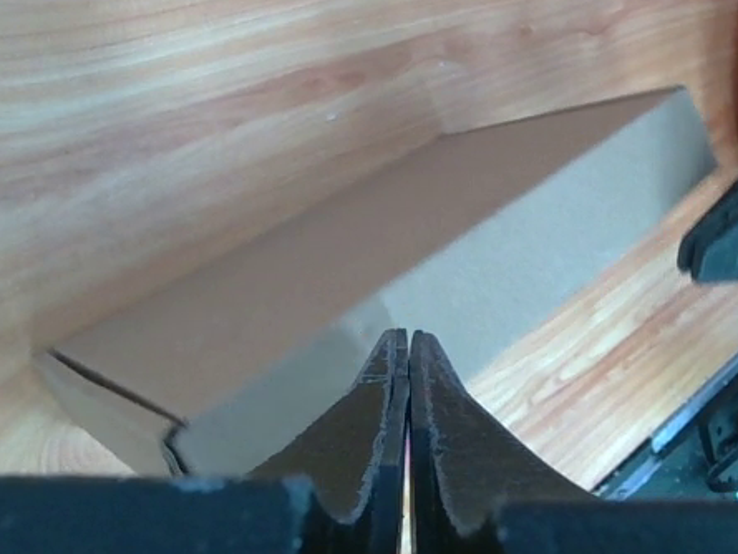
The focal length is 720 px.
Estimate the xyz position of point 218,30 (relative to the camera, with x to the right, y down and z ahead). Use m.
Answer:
(-0.058, -0.096, 0.280)

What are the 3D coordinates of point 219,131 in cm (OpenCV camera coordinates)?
(-5.8, -5.7, 28.2)

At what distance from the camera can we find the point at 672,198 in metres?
0.223

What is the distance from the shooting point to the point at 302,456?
85 millimetres

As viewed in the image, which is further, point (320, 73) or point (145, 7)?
point (320, 73)

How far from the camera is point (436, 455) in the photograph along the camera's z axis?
0.277 feet

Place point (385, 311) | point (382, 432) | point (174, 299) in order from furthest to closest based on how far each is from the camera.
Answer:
point (174, 299) > point (385, 311) > point (382, 432)

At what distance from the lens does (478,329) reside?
0.592ft

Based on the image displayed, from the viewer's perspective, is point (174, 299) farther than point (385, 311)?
Yes

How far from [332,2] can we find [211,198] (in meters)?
0.102

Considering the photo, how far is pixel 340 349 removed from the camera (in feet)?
0.532

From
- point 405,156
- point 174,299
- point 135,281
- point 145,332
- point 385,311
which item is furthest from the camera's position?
point 405,156

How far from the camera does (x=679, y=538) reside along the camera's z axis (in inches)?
1.23

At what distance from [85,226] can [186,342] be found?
3.38 inches

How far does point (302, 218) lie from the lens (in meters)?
0.295

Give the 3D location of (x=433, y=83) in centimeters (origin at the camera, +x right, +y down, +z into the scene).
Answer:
(3.1, -9.3, 34.0)

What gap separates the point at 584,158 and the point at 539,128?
0.063 m

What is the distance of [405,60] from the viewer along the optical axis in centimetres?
33.1

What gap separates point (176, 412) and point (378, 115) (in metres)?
0.204

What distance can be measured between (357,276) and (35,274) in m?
0.126

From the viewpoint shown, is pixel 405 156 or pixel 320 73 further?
pixel 405 156

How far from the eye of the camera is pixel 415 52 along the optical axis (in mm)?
334

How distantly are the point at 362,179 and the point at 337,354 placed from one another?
0.554 ft
